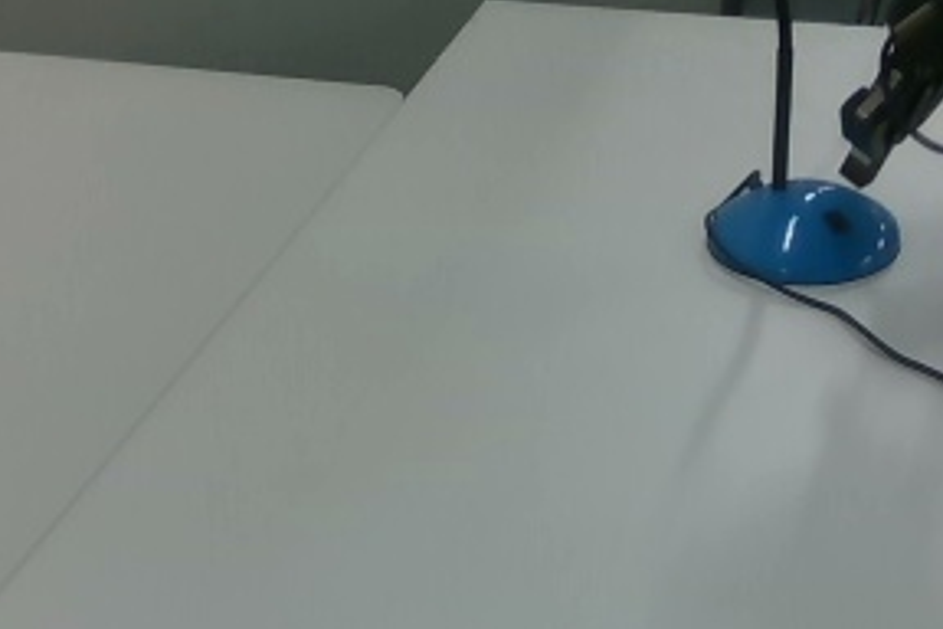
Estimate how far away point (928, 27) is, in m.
1.242
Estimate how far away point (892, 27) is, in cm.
126.5
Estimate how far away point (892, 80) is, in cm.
127.9
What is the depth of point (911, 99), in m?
1.299
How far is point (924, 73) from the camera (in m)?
1.282
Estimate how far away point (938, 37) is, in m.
1.241
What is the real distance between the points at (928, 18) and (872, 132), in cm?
8.1
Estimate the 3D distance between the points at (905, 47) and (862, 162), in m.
0.112
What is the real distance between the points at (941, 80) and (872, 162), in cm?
7.6
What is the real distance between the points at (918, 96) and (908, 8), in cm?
6.7
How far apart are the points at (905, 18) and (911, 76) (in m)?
0.038
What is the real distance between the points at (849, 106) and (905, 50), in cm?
4.8
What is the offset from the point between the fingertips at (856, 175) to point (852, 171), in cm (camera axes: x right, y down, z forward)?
-0.6, 0.1, -1.5
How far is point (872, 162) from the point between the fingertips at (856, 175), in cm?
2.5
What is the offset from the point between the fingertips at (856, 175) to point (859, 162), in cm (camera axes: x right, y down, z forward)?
-0.4, -0.4, -2.5
